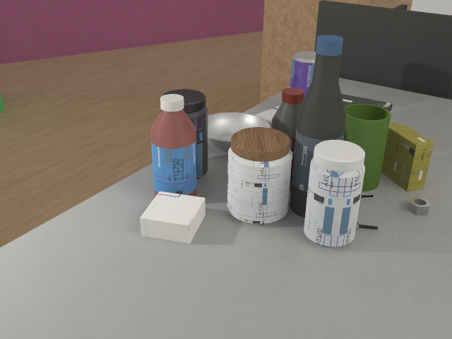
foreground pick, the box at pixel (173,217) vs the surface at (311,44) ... The box at pixel (173,217)
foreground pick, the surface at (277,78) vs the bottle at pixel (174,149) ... The bottle at pixel (174,149)
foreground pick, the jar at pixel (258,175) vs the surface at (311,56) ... The jar at pixel (258,175)
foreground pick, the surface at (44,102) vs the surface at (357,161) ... The surface at (357,161)
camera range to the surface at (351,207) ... 58.8 centimetres
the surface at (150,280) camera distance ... 56.0 centimetres
